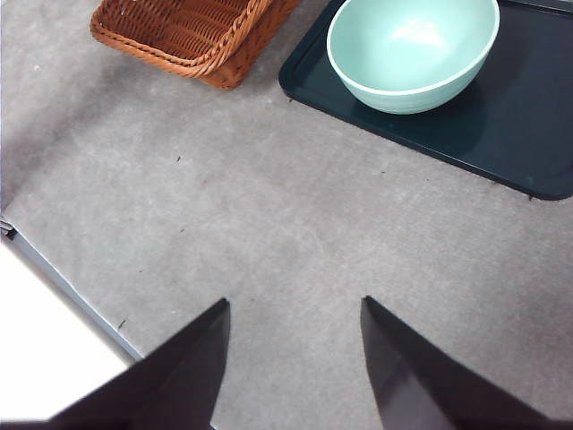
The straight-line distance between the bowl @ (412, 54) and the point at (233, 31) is 15 centimetres.
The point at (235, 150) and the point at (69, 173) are 19 centimetres apart.
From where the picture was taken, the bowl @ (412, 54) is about 35 centimetres away.
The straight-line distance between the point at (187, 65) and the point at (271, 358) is 25 centimetres.
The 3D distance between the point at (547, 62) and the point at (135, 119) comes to 38 centimetres.
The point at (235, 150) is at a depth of 38 centimetres.
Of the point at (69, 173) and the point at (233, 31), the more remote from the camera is the point at (69, 173).
